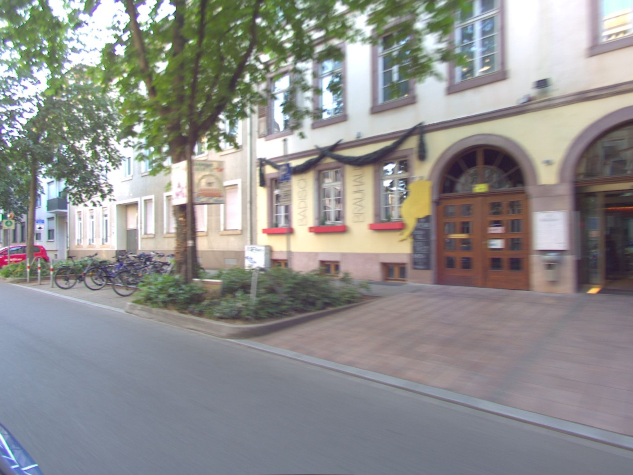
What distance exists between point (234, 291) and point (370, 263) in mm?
5436

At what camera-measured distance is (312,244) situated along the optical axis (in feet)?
45.3

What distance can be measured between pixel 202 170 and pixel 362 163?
5717 mm

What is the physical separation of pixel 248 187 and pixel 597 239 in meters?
11.6

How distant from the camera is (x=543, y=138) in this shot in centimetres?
921

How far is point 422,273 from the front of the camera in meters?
11.1

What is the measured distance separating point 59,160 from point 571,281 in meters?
17.1

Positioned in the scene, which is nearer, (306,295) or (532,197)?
(306,295)

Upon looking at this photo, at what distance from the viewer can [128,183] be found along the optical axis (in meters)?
23.4

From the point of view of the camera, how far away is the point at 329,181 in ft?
46.1

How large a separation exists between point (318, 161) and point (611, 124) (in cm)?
794

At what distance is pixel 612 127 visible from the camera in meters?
8.52

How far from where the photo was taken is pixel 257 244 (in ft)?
51.4

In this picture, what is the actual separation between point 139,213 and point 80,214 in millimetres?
9835

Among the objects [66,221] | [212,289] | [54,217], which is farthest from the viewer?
[54,217]

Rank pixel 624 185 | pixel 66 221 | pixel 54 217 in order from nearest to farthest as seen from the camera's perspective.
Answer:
pixel 624 185 → pixel 66 221 → pixel 54 217

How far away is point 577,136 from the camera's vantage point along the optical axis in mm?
8805

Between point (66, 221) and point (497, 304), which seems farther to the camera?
point (66, 221)

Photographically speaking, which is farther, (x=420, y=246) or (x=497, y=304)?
(x=420, y=246)

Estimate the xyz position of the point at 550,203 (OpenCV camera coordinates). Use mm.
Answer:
(5351, -765, 9118)

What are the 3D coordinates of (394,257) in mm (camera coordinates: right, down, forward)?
(2286, 571, 11670)

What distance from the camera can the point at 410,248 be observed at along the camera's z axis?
1138 cm

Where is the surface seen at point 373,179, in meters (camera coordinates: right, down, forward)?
(1.75, -1.73, 12.24)
